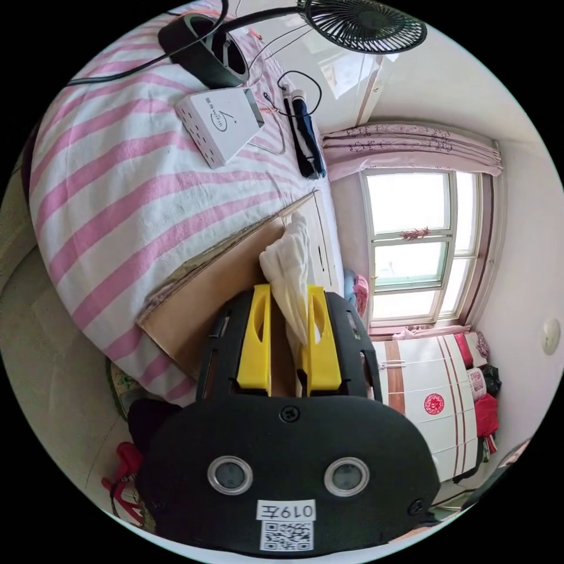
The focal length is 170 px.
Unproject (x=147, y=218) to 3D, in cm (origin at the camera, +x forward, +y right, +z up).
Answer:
(10.7, -11.8, 5.9)

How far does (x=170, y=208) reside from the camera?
129mm

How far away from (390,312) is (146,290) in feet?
16.506

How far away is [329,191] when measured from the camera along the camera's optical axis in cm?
217.0

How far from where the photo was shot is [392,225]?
9.236ft

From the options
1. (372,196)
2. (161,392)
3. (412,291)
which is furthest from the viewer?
(412,291)

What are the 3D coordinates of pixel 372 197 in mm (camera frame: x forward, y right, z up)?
(2610, 1661, 1697)

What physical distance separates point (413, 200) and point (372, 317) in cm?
311.4

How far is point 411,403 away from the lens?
7.235 ft

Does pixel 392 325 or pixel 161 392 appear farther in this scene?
pixel 392 325

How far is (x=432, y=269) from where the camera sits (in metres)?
3.040

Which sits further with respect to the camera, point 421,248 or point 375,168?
point 421,248

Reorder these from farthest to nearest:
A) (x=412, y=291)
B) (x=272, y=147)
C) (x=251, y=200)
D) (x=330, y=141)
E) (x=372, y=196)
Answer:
(x=412, y=291) > (x=372, y=196) > (x=330, y=141) > (x=272, y=147) > (x=251, y=200)

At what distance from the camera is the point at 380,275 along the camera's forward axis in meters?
3.533

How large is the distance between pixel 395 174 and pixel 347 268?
2.114 m

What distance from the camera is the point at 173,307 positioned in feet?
0.432

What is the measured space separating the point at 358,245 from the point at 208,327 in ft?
10.768

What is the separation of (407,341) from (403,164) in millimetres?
3926

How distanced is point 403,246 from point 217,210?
12.816 feet

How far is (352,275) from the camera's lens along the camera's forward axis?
3.073 meters

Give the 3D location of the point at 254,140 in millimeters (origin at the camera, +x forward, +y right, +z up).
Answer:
(292, -71, 341)

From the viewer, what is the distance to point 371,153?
1.797 m

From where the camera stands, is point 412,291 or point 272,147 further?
point 412,291
